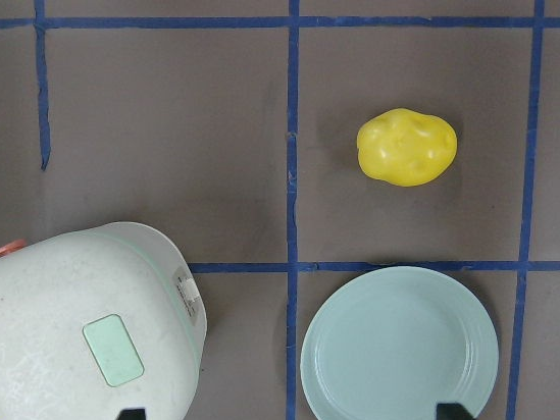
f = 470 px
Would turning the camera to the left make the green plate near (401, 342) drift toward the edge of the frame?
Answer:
yes
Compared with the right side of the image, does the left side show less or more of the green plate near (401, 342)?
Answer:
less
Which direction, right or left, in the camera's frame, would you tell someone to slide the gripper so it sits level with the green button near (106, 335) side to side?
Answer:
left
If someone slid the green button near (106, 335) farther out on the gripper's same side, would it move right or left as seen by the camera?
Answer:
left
